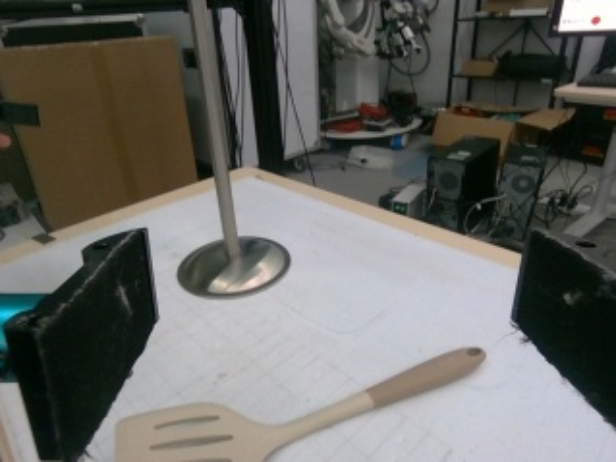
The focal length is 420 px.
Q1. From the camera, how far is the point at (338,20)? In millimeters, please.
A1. 2851

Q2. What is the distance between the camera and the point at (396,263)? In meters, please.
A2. 0.53

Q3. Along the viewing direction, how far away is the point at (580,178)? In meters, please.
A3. 2.33

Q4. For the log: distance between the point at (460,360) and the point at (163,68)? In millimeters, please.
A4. 2010

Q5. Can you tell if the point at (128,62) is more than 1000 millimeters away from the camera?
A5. Yes.

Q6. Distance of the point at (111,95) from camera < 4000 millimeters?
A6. Yes.

